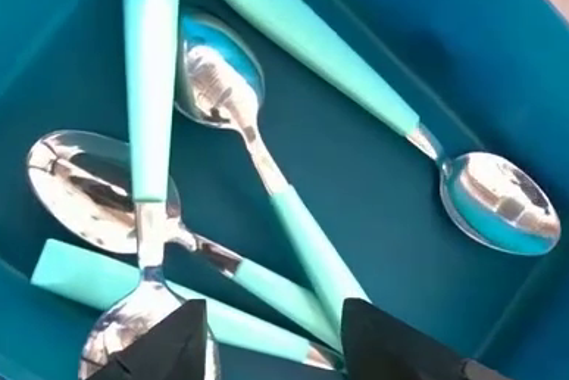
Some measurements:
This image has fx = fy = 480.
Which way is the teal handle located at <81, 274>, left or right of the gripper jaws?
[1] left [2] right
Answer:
1
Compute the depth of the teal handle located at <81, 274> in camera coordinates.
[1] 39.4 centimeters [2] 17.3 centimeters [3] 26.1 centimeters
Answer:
2
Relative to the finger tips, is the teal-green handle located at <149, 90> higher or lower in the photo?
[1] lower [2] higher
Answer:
2
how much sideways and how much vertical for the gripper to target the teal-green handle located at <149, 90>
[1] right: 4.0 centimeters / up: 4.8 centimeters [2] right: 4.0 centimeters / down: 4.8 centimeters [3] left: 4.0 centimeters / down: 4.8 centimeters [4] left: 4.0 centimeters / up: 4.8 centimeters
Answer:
4
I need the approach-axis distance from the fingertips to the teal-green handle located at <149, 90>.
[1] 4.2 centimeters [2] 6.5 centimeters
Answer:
2
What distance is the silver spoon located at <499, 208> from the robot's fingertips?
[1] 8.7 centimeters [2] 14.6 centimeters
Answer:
2
